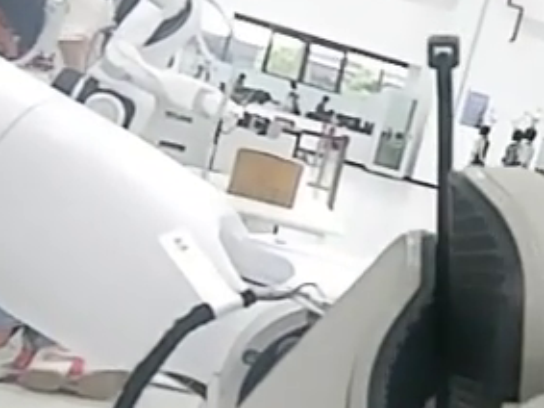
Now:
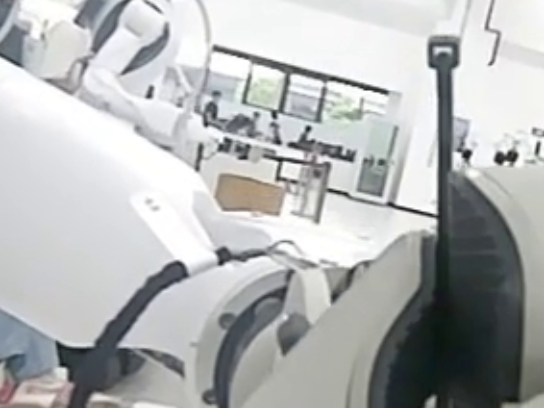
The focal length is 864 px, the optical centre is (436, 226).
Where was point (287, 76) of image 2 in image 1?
[307, 45]
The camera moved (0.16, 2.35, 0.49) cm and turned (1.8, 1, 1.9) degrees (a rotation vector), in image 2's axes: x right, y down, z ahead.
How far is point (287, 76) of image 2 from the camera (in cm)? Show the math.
Match in image 1: (307, 45)
Lens distortion: small
With the camera's turn undone = (307, 45) rotated by (-1.8, -1, -1.9) degrees = (287, 77)
Shift in y = 77 - 76 = 1 px, too small to triangulate
Estimated depth: about 708.8 cm
